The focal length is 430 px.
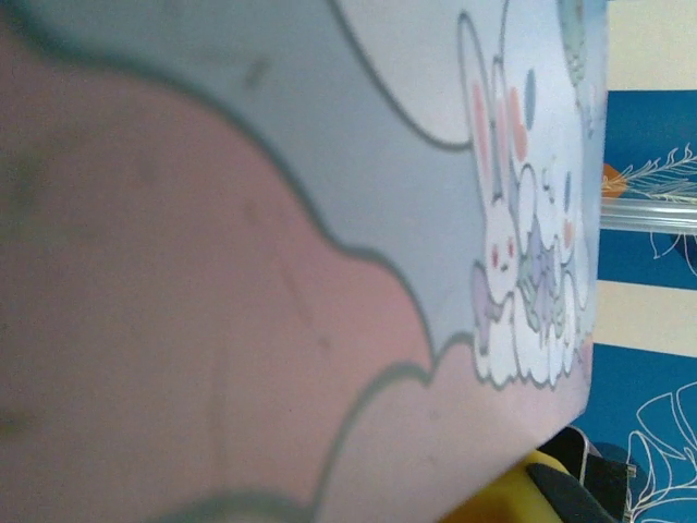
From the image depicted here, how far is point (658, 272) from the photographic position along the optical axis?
71.0 centimetres

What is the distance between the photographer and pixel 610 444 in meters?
0.636

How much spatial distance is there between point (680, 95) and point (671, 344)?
381 mm

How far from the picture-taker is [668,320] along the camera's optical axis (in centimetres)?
68.1

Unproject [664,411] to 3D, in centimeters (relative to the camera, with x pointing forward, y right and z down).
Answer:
(63.8, 47.5, 22.6)

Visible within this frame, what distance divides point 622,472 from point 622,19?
1.518 ft

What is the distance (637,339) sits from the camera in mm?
681

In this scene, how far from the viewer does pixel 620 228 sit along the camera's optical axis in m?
0.742

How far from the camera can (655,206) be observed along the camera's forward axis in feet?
2.355

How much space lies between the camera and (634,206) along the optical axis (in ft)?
2.383

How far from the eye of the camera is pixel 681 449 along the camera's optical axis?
616 mm

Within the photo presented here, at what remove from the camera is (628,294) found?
0.708m

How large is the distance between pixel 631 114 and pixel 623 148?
0.075 m

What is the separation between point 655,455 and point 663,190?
1.351 ft

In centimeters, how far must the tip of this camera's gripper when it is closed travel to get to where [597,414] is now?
70.8

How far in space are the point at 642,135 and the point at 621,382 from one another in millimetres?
373

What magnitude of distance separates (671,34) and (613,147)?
0.196 metres

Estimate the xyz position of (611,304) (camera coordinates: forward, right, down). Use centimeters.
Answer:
(70.8, 43.7, 7.3)

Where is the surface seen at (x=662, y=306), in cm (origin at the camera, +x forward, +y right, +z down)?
(69.1, 51.1, 7.5)
